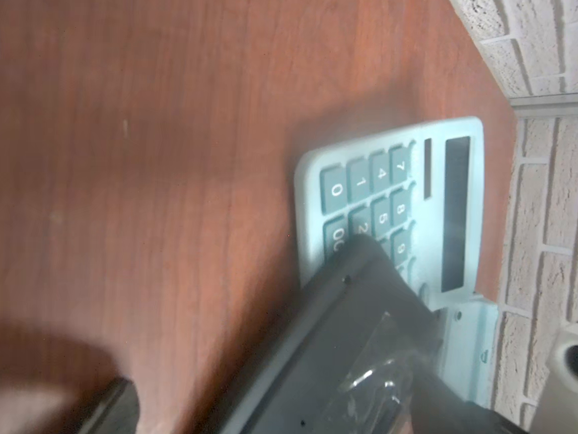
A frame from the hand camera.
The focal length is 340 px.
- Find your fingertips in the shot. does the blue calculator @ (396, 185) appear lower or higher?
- higher
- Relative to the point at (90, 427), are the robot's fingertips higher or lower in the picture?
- higher
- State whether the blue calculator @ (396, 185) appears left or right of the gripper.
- right
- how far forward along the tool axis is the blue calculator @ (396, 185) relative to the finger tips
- 10.5 centimetres
